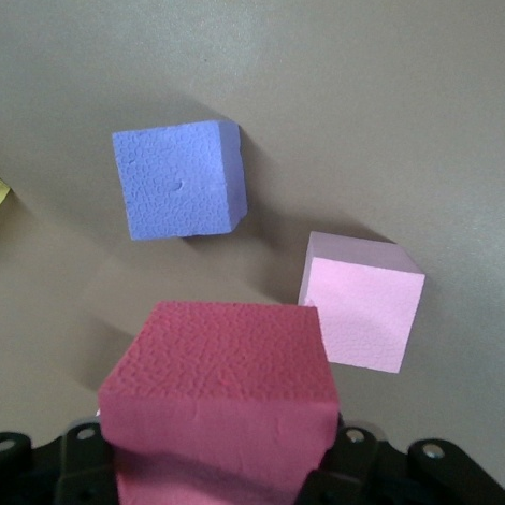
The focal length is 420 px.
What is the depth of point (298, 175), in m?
0.272
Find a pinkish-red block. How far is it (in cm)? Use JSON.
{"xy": [224, 386], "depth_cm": 10.4}
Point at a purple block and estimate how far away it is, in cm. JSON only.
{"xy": [181, 171], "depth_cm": 22.0}
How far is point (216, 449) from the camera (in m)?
0.103
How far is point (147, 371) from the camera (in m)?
0.109
